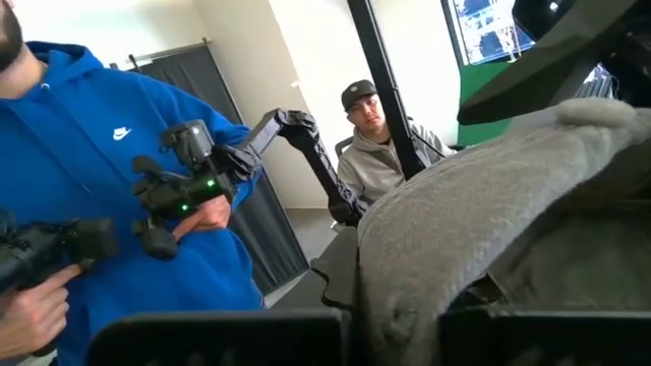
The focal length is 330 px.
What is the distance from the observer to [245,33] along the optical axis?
277.8cm

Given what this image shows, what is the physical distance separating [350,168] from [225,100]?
105.7 cm

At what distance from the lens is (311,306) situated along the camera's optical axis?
0.190ft

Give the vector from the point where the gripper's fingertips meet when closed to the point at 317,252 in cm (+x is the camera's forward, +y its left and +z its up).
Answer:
(277.0, 11.0, -59.4)

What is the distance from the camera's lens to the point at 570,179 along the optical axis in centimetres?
8.0

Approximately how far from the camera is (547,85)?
0.454 feet

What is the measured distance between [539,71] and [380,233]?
101 mm

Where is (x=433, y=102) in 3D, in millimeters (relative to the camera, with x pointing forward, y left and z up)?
(3368, -1078, 832)

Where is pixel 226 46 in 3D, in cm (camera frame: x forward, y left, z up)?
(286.8, 90.5, 120.3)

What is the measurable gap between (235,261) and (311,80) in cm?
227.6

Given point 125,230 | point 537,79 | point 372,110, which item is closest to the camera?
point 537,79

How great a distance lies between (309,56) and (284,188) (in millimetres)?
1596

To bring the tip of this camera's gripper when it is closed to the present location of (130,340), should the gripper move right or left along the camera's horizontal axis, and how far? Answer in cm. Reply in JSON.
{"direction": "left", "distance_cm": 3.1}

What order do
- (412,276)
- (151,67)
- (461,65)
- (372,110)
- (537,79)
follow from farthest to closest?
1. (461,65)
2. (151,67)
3. (372,110)
4. (537,79)
5. (412,276)

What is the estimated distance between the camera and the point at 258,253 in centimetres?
241.6

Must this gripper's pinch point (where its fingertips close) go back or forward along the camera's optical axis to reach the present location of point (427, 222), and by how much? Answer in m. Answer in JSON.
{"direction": "back", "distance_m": 0.029}

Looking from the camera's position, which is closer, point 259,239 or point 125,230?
point 125,230

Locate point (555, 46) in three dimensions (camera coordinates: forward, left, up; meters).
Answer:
(0.132, -0.092, 0.056)

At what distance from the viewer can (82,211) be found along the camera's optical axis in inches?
24.12

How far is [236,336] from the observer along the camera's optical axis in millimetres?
34

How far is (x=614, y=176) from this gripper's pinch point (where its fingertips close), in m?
0.089

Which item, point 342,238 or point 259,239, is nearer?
point 342,238

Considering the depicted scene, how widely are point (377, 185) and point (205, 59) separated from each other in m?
1.340

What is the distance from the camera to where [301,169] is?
143.32 inches

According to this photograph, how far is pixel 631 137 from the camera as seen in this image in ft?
0.307

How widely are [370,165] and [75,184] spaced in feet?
3.668

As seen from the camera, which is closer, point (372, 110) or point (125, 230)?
point (125, 230)
